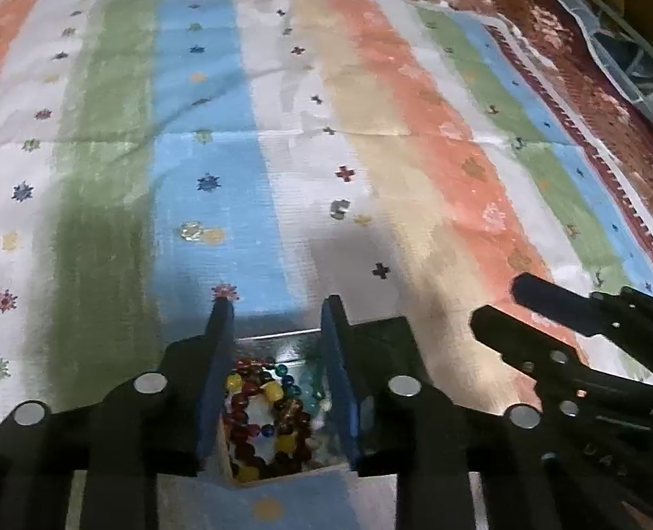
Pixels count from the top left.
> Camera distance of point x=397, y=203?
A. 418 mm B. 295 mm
A
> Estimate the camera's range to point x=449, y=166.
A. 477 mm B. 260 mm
A
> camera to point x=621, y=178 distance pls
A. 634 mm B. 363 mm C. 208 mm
A
